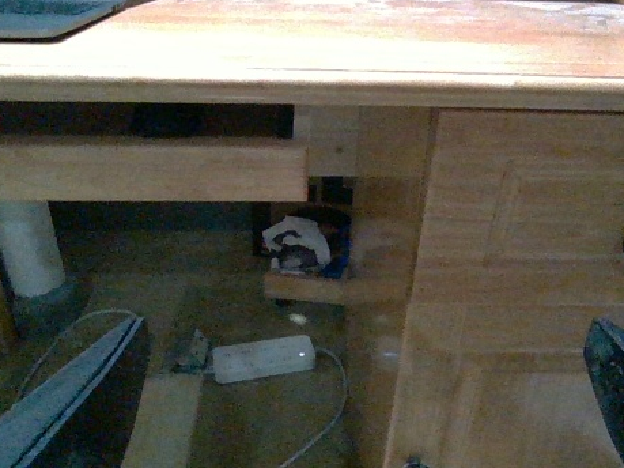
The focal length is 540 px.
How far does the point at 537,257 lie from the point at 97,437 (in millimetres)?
470

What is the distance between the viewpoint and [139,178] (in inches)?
16.21

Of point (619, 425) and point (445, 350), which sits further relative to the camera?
point (445, 350)

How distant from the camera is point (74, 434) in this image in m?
0.08

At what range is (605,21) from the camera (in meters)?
0.57

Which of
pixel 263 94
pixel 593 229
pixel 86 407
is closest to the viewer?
pixel 86 407

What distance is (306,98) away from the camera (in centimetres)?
38.0

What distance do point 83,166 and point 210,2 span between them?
355mm

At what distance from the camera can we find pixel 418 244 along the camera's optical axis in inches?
18.82

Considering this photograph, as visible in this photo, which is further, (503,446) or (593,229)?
(503,446)

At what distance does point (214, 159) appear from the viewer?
40.8 centimetres

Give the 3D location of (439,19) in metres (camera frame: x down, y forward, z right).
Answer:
(-0.239, 0.594, 0.143)

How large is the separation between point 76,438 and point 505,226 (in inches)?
17.41

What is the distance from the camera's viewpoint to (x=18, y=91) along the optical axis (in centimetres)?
36.1

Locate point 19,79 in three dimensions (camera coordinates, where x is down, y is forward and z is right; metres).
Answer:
(-0.105, 0.361, -0.199)

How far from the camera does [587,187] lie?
450 millimetres

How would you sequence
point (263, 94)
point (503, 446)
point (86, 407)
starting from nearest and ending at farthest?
point (86, 407)
point (263, 94)
point (503, 446)

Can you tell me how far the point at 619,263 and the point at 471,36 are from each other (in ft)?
0.86

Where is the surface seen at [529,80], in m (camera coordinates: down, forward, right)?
(-0.115, 0.399, 0.163)

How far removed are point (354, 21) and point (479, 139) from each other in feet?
0.77

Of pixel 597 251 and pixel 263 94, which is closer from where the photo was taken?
pixel 263 94

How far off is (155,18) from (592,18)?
47.5 centimetres

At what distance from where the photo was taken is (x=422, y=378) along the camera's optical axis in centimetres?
57.9
